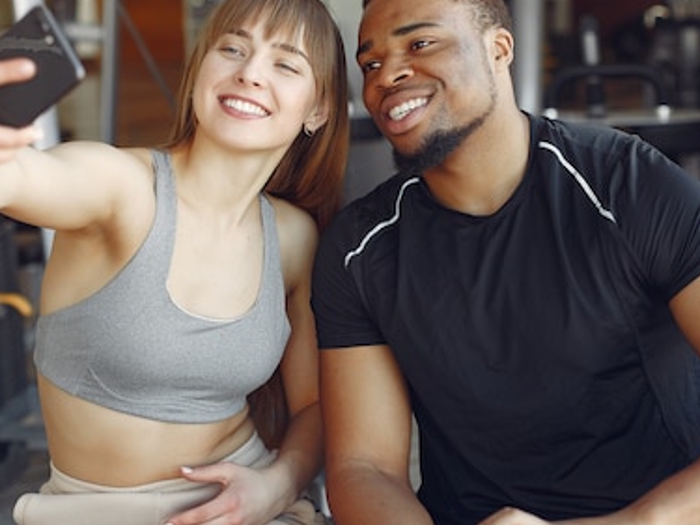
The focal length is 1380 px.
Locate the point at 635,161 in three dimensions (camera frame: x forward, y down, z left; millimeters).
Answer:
(1504, -109, -309)

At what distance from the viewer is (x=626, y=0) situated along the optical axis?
10534 millimetres

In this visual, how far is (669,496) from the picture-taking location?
4.31ft

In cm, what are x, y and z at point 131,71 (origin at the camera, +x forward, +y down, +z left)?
(1134, -156, 179)

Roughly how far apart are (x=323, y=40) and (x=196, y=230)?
10.2 inches

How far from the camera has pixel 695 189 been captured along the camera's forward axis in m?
1.46

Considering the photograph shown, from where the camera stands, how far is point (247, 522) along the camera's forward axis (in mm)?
1518

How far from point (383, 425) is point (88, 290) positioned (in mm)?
365

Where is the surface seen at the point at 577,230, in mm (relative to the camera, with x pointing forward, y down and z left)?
(1493, -34, -245)

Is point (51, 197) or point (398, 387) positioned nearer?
point (51, 197)

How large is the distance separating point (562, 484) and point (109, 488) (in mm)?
502

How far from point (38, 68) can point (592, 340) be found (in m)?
0.68

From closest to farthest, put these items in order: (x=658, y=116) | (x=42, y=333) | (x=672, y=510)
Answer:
(x=672, y=510) → (x=42, y=333) → (x=658, y=116)

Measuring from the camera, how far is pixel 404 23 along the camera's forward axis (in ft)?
5.02

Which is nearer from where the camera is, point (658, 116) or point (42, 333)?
point (42, 333)

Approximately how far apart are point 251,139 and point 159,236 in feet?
0.47

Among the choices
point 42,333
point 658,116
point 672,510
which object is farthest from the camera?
point 658,116

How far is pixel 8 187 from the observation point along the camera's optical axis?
124 cm

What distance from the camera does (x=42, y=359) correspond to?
1.53m

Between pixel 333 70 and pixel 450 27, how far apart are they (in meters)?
0.15

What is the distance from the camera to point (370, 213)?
159 cm

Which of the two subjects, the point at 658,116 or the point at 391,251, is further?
the point at 658,116

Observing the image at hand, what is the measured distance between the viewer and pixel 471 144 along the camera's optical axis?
5.00 ft
